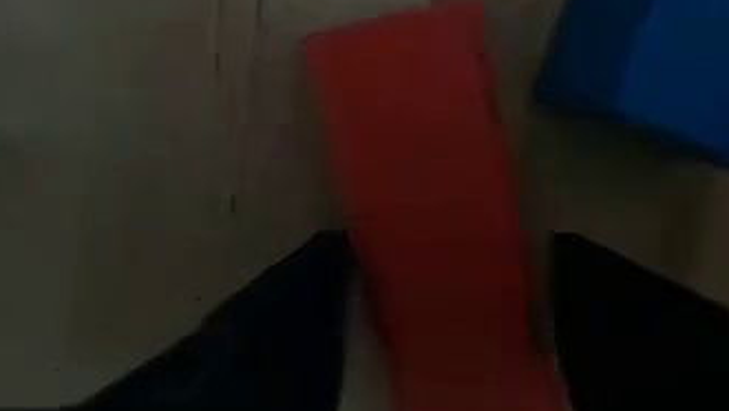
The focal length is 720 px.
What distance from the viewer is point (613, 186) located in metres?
0.11

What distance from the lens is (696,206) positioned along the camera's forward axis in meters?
0.11

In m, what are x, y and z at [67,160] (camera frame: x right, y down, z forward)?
(-0.042, -0.007, 0.102)

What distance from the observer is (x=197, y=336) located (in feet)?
0.24

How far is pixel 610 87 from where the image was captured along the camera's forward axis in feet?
0.26

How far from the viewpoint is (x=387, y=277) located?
94mm

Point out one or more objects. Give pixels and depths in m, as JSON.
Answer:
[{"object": "red bar", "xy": [431, 233], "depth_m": 0.093}, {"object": "blue cube", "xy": [719, 23], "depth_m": 0.074}]

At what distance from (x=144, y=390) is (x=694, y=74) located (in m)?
0.06

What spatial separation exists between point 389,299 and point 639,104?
40 millimetres

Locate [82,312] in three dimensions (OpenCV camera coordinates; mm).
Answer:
(-41, 15, 107)

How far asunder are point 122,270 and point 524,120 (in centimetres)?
6.3

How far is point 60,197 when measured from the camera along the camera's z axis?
103 millimetres

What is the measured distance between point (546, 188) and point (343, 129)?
0.04m

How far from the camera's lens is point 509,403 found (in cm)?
9.8

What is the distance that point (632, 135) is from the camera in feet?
0.35
